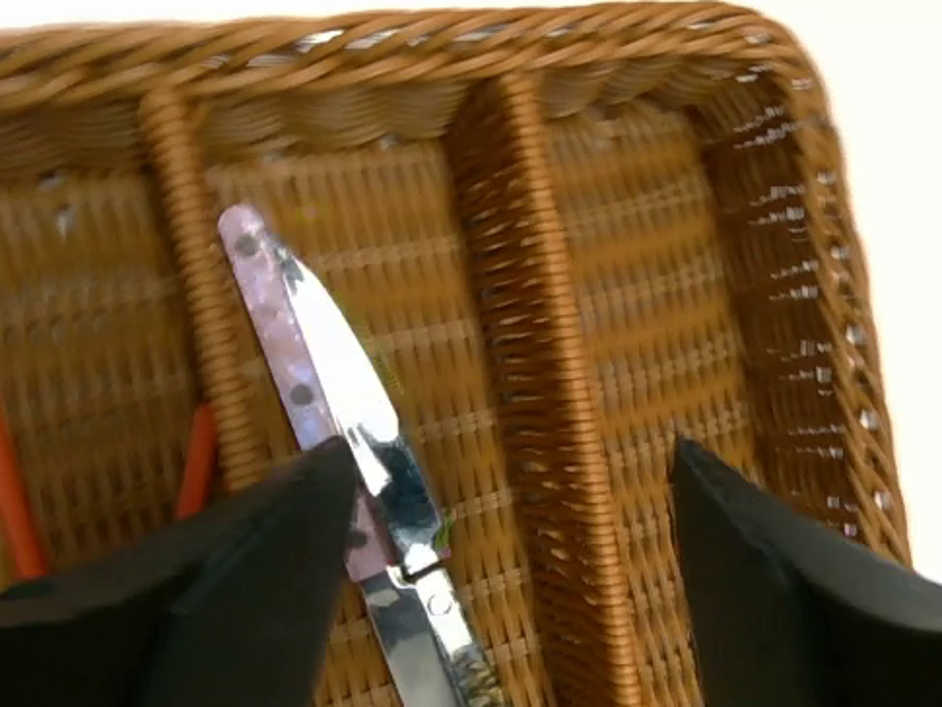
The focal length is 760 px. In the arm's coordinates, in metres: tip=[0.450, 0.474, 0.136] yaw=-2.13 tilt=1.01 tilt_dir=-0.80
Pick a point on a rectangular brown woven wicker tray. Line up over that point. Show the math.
Rectangular brown woven wicker tray: at (575, 212)
Going straight down, the gripper lands at: (415, 442)
Gap right in the picture ≈ 0.054 m
Gap up in the picture ≈ 0.079 m
Picture right, in the arm's axes = (cos(yaw), sin(yaw)) = (cos(-2.13), sin(-2.13)) = (-0.531, -0.848)
Picture up, in the arm's axes = (-sin(yaw), cos(yaw)) = (0.848, -0.531)
Move = gap right * picture right + gap up * picture up = 0.054 * (-0.531, -0.848) + 0.079 * (0.848, -0.531) = (0.038, -0.088) m
Target = tip + move = (0.450, 0.474) + (0.038, -0.088) = (0.488, 0.386) m
Distance to move = sqrt(0.038^2 + (-0.088)^2) = 0.096 m
Already lined up (within 0.02 m)? 0.096 >= 0.02, so no
